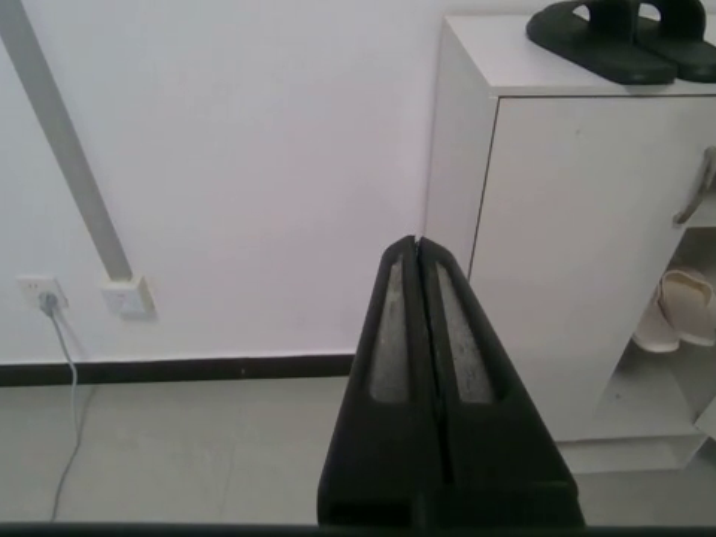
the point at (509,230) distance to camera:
50.3 cm.
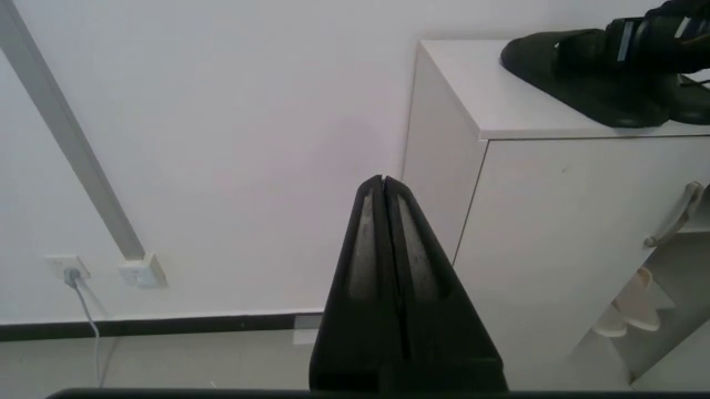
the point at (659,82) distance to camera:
32.9 cm.
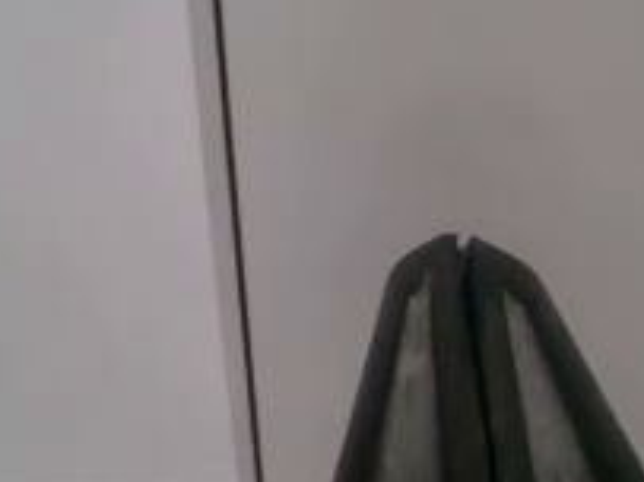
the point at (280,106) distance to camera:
37.4 cm.
